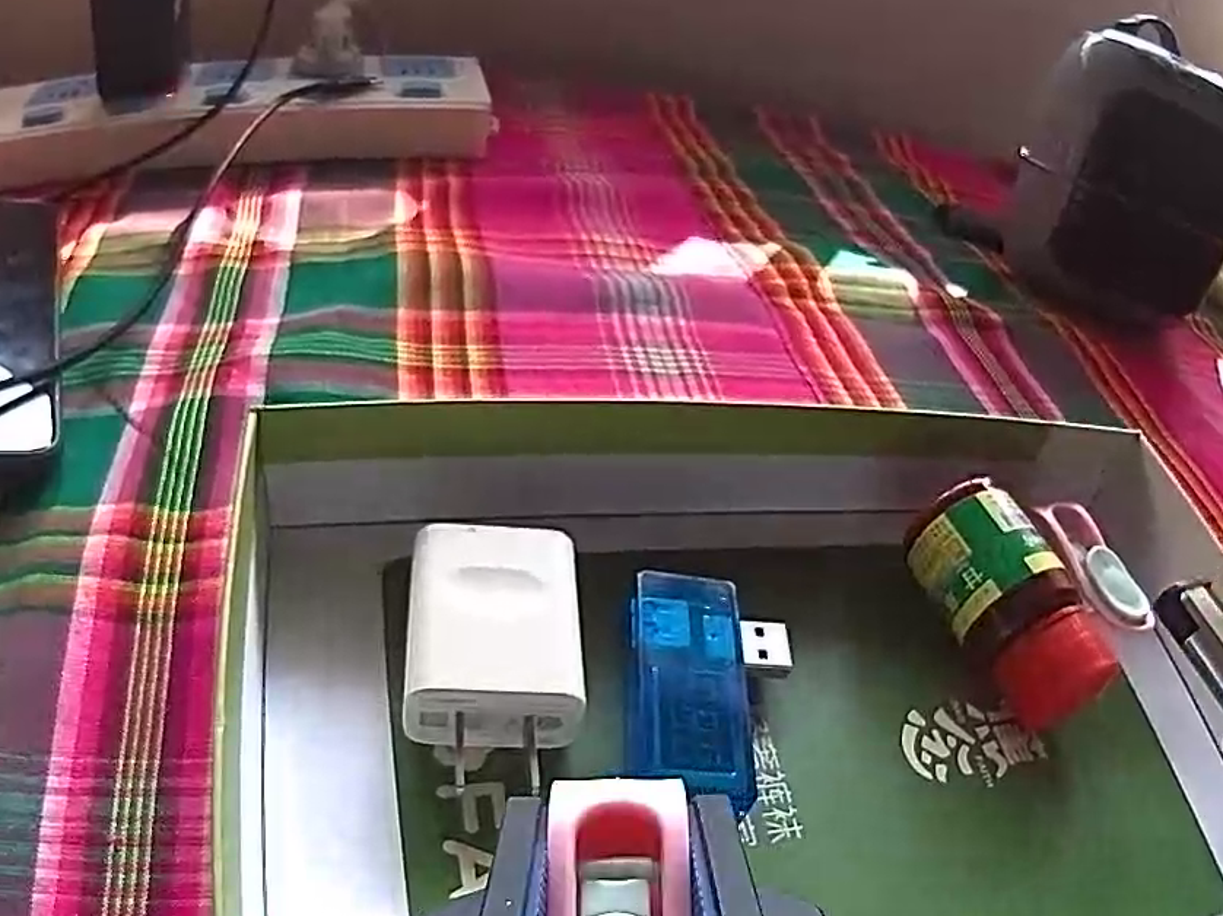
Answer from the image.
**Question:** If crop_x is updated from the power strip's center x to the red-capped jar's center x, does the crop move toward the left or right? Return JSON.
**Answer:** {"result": "right"}

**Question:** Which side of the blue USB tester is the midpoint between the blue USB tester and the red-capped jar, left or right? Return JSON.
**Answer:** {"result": "right"}

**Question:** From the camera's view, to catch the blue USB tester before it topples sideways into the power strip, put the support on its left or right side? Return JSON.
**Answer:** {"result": "left"}

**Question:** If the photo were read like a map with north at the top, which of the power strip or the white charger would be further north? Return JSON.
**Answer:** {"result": "the power strip"}

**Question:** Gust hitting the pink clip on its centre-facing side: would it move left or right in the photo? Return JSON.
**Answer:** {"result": "right"}

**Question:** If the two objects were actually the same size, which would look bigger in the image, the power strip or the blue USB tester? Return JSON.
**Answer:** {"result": "the blue USB tester"}

